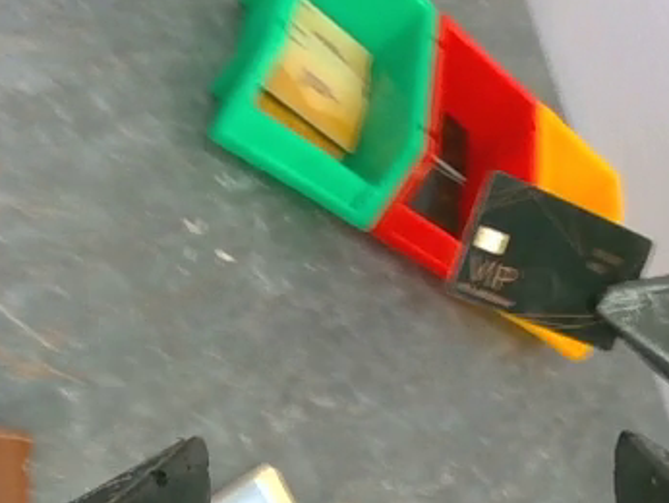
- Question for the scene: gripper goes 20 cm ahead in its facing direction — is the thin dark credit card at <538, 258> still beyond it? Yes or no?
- No
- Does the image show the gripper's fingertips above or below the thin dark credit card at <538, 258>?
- Below
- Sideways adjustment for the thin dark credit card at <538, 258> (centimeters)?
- Right by 5.3 cm
